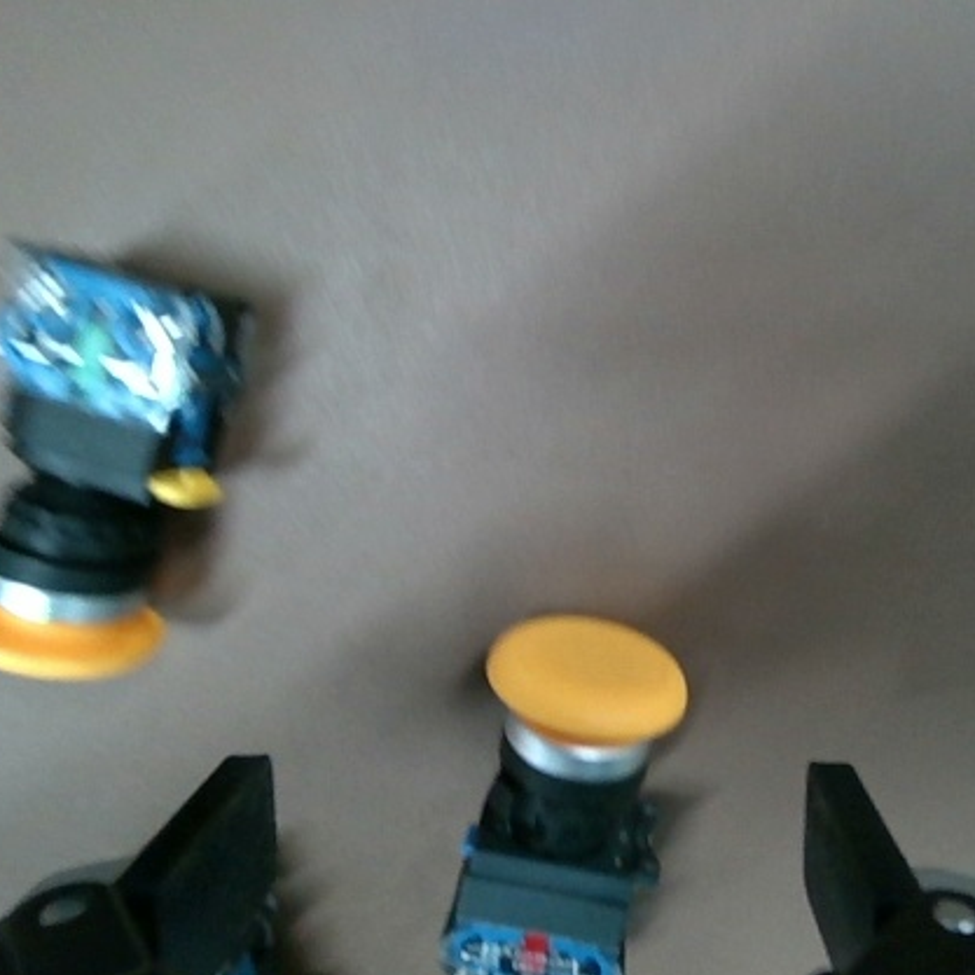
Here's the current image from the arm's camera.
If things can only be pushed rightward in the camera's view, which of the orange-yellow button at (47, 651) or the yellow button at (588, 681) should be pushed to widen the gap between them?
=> the yellow button
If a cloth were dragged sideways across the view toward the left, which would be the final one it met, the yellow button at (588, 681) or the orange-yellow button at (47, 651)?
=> the orange-yellow button
